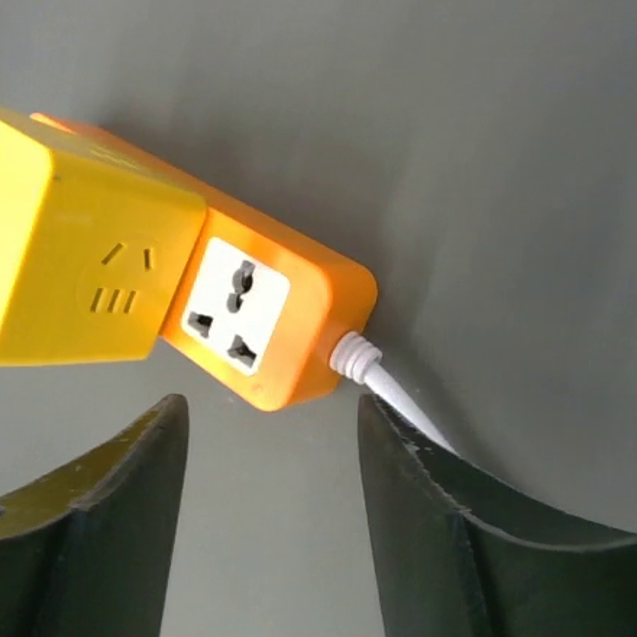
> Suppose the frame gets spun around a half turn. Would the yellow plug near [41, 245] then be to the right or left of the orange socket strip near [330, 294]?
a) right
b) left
a
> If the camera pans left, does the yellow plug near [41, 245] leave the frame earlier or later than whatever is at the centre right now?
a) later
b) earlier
a
